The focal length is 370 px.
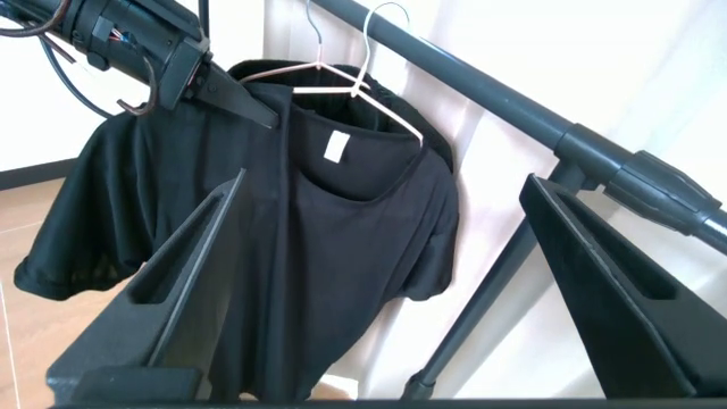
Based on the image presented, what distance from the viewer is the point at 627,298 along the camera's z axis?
0.09 m

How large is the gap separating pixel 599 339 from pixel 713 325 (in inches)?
1.02

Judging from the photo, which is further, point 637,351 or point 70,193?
point 70,193

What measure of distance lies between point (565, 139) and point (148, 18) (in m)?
0.31

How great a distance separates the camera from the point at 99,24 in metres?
0.27

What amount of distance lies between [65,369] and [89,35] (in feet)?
0.95

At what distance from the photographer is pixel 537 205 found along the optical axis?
0.14 meters

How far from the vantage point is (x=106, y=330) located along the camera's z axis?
8.0 cm

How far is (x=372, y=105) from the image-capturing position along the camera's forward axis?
467 mm

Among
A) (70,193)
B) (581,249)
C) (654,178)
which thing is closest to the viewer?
(581,249)

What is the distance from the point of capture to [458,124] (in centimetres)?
53.8

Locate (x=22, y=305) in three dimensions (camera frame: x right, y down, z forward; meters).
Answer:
(-1.097, 0.326, 1.163)

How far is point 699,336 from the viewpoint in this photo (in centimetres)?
8.0

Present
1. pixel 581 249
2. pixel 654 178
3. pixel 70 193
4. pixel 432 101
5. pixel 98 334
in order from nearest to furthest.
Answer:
1. pixel 98 334
2. pixel 581 249
3. pixel 654 178
4. pixel 70 193
5. pixel 432 101

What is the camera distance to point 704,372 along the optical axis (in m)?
0.07

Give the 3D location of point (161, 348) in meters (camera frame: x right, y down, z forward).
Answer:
(-0.043, 0.031, 0.078)

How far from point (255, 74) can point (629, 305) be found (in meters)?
0.45

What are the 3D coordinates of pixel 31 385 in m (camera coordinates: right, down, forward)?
(-0.929, 0.510, 1.013)

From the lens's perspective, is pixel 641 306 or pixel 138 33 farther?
pixel 138 33

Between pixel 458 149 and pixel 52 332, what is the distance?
1342mm

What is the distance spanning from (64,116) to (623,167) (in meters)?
1.89

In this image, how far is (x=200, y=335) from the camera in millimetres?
97
